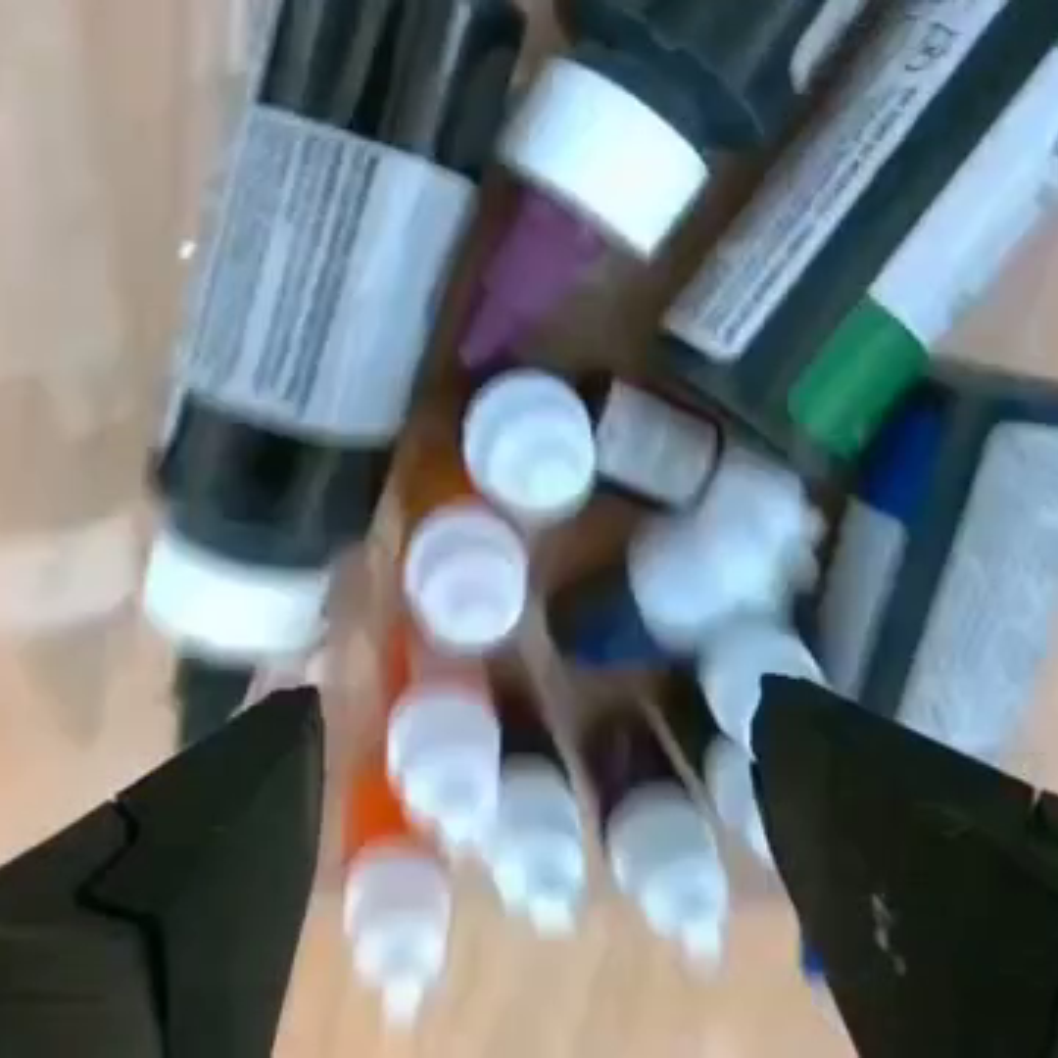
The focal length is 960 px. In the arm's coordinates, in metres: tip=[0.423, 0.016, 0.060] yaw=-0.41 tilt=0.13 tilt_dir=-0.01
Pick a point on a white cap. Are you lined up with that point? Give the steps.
White cap: pixel (589, 145)
Going straight down, the gripper lands at: (499, 634)
Error right in the picture: about 0.012 m
Error up in the picture: about 0.063 m
Picture right, in the arm's axes = (cos(yaw), sin(yaw)) = (cos(-0.41), sin(-0.41)) = (0.917, -0.399)
Picture up, in the arm's axes = (-sin(yaw), cos(yaw)) = (0.399, 0.917)
Move = error right * picture right + error up * picture up = 0.012 * (0.917, -0.399) + 0.063 * (0.399, 0.917) = (0.036, 0.053) m
Goal = tip + move = (0.423, 0.016) + (0.036, 0.053) = (0.459, 0.069) m
Length of the move = sqrt(0.036^2 + 0.053^2) = 0.064 m
Lined up (within 0.02 m)? 0.064 >= 0.02, so no
